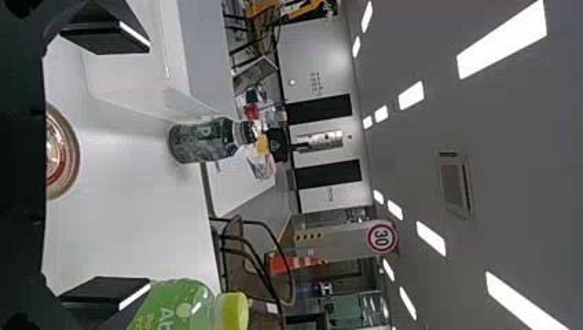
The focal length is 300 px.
The camera is separated from point column 182, row 234 by 1.5 ft.
Point column 517, row 216 is at a depth of 8.6 ft.
The distance from the camera to point column 539, row 114 comes out to 7.3 ft.
Measured from the camera, point column 498, row 72 is 8.6 ft away.
